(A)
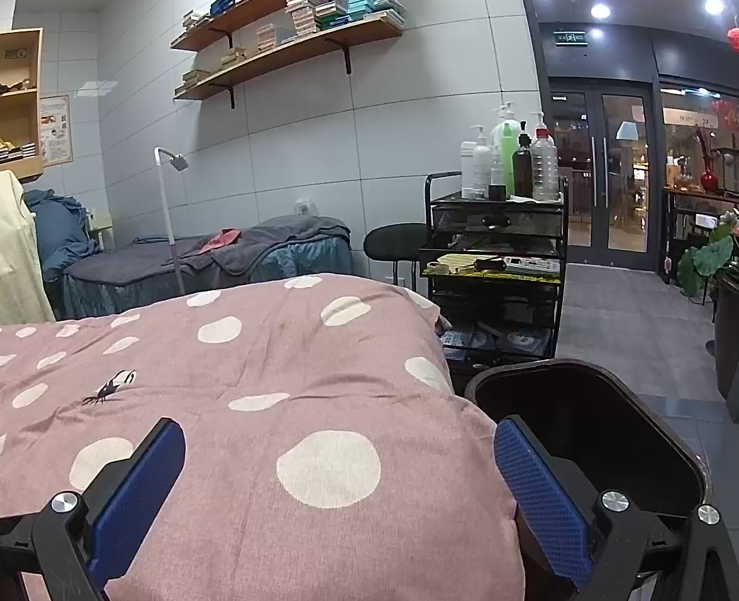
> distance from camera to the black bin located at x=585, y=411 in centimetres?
45.1cm
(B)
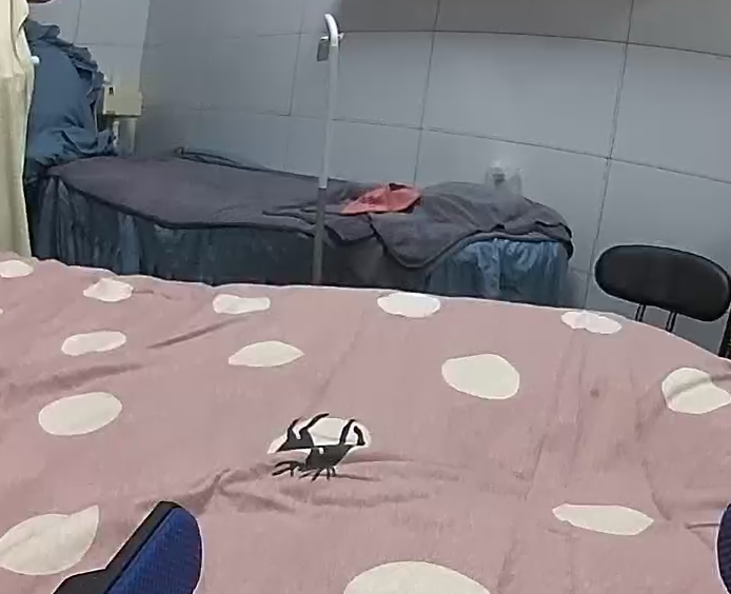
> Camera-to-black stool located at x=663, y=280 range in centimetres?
124.6cm
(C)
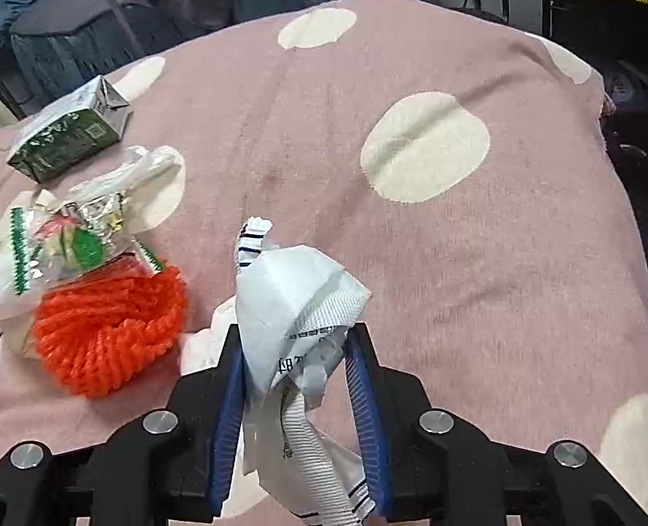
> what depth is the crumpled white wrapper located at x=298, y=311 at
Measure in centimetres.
11.4cm
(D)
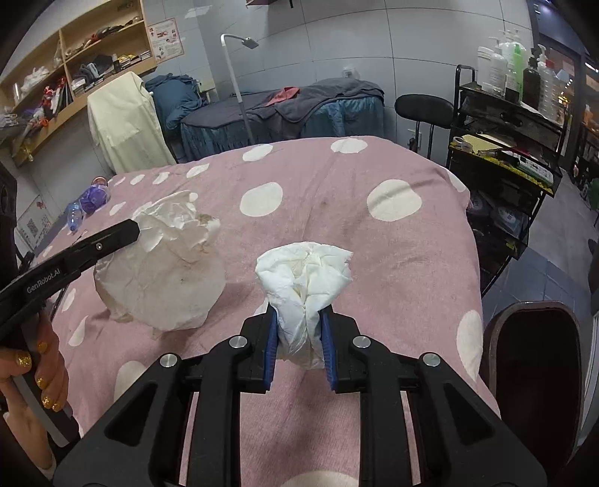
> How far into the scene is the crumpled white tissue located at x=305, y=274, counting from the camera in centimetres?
11.0cm
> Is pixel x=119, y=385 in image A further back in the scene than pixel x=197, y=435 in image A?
Yes
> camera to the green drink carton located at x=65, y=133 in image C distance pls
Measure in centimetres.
31.8cm
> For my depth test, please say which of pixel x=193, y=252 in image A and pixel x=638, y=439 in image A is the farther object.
Pixel x=193, y=252 in image A
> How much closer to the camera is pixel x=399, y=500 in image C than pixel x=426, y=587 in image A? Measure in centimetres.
10.5cm
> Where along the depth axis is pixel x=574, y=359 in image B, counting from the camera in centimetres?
57.3cm
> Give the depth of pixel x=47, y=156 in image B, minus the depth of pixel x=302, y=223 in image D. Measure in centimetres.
174.9cm
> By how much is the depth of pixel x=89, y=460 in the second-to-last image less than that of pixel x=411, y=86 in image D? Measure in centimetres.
80.3cm
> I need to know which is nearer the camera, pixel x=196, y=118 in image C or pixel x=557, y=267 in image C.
Pixel x=557, y=267 in image C
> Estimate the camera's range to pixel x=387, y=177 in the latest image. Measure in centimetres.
29.0cm
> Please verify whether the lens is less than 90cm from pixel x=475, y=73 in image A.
No
